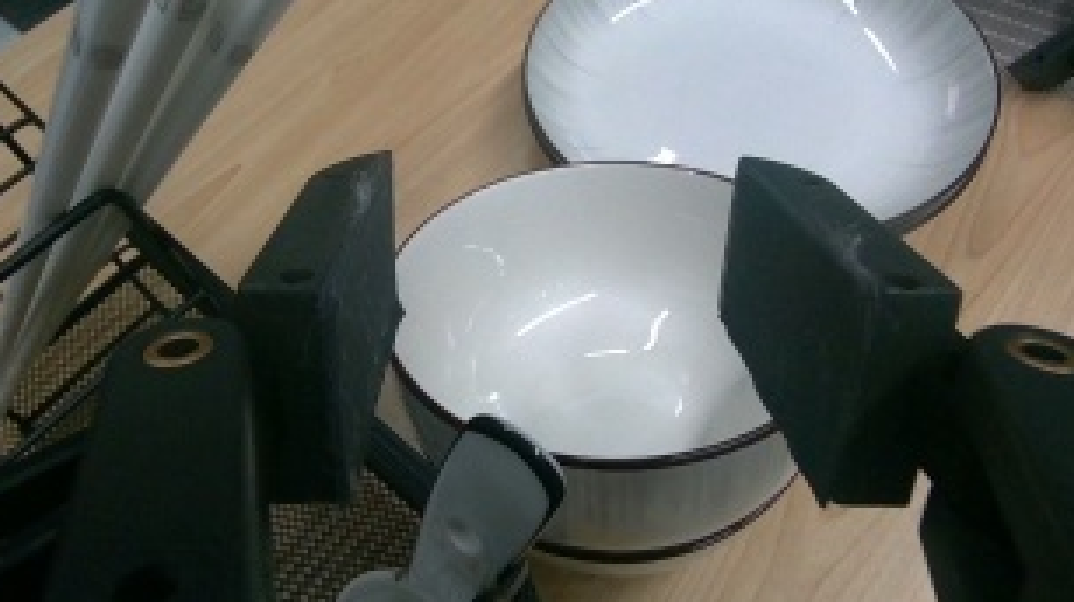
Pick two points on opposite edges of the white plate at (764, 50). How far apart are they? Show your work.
Real size ≈ 18.1 cm
Edges: (539, 18), (1000, 107)
Apparent size = √((1000 - 539)² + (107 - 18)²) = 470 px
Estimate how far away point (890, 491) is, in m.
0.079
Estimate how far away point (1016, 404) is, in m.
0.063
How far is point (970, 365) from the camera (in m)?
0.070
